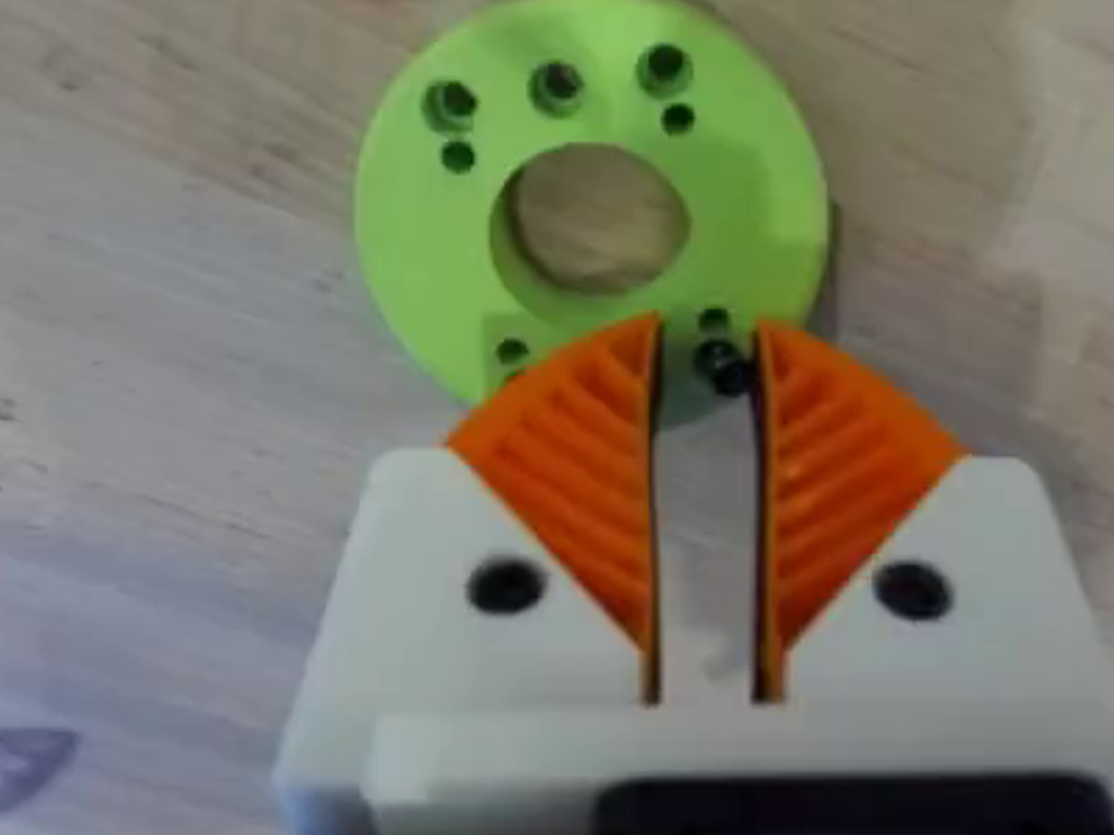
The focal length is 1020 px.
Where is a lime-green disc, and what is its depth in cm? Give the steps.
Location: (594, 62)
Opposite edges: (358, 184), (825, 203)
Size in the image = sqrt((825 - 358)**2 + (203 - 184)**2) = 467 px
Actual size ~ 8.6 cm
Distance = focal length * actual size / size in the image = 1020 * 8.6 / 467 = 18.8 cm
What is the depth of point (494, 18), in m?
0.176
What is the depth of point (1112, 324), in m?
0.221
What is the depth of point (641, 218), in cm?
21.0
